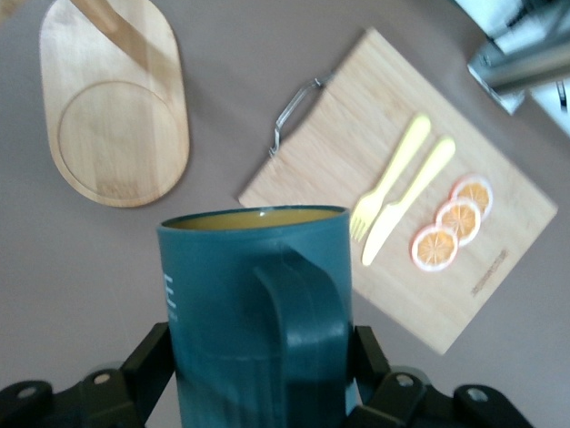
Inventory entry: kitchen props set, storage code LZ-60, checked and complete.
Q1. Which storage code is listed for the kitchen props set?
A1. The storage code listed is LZ-60.

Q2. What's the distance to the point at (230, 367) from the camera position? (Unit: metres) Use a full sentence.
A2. The camera sees the point at (230, 367) at a depth of 0.115 m.

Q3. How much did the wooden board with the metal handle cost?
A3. I can't tell what it cost from the photo.

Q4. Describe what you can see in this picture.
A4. A teal mug with a yellowish inside is between black gripper fingers, above a grey surface with a rounded wooden board and a larger wooden board holding a yellow fork, a yellow knife and three orange slices.

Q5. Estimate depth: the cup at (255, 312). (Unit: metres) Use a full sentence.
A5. The camera sees the cup at (255, 312) at a depth of 0.112 m.

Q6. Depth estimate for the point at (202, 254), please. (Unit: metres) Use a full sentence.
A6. From where the picture was taken, the point at (202, 254) is about 0.113 m away.

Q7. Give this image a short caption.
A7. Teal mug in a gripper near wooden boards

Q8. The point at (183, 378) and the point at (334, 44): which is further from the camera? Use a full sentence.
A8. Comparing the point at (183, 378) with the point at (334, 44), the object at greater depth is the point at (334, 44).

